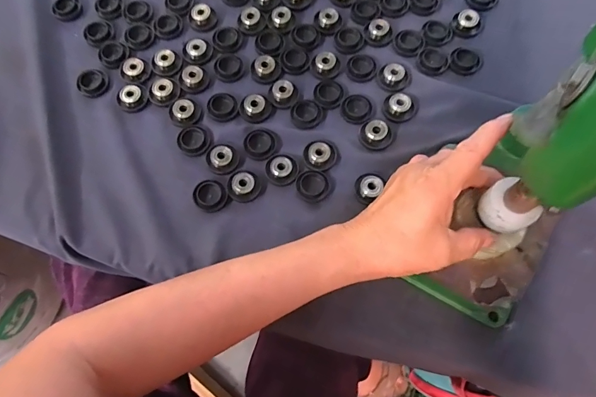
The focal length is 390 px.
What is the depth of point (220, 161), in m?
0.39
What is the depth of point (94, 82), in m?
0.42
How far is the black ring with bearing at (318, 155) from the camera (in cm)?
39.0
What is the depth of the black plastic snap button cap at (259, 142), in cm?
39.9
